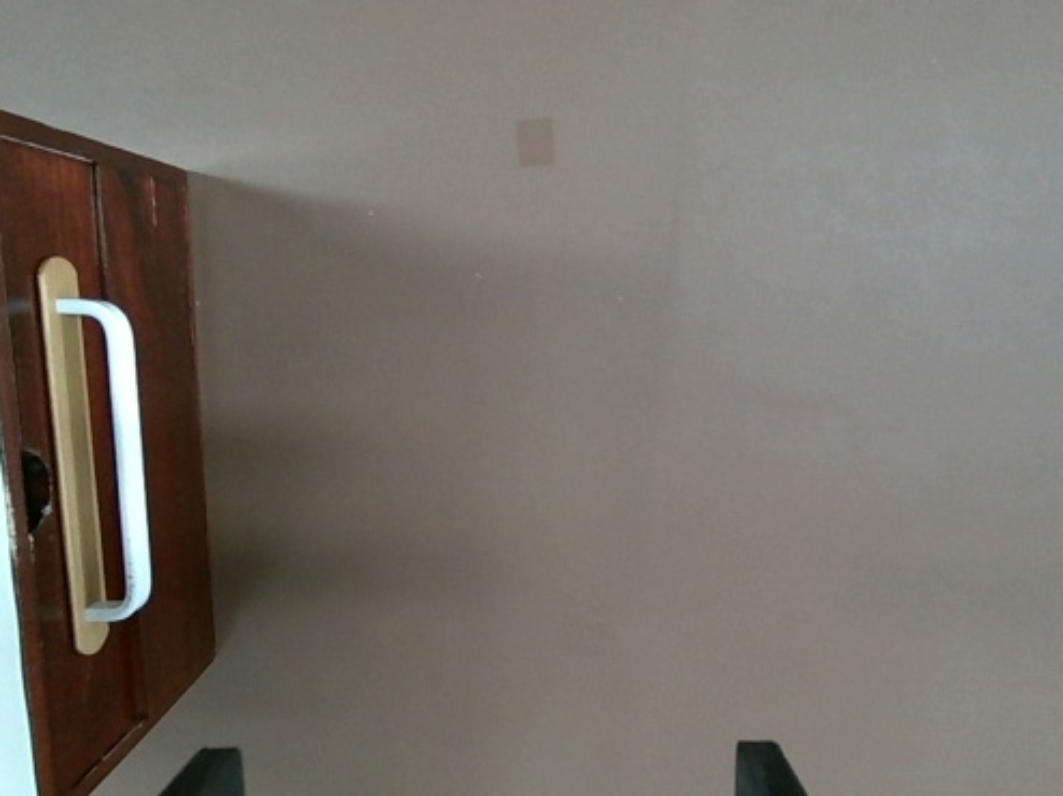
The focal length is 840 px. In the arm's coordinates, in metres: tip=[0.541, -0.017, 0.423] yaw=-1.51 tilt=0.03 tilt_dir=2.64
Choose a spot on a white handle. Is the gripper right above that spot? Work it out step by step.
White handle: at (121, 362)
Spot straight below the gripper: (536, 408)
Error right in the picture ≈ -0.206 m
Error up in the picture ≈ 0.048 m
Picture right, in the arm's axes = (cos(yaw), sin(yaw)) = (cos(-1.51), sin(-1.51)) = (0.061, -0.998)
Picture up, in the arm's axes = (-sin(yaw), cos(yaw)) = (0.998, 0.061)
Move = error right × picture right + error up × picture up = -0.206 × (0.061, -0.998) + 0.048 × (0.998, 0.061) = (0.035, 0.209) m
New position = tip + move = (0.541, -0.017) + (0.035, 0.209) = (0.576, 0.192) m
Distance to move = √(0.035² + 0.209²) = 0.212 m
Lined up (within 0.02 m)? 0.212 ≥ 0.02, so no
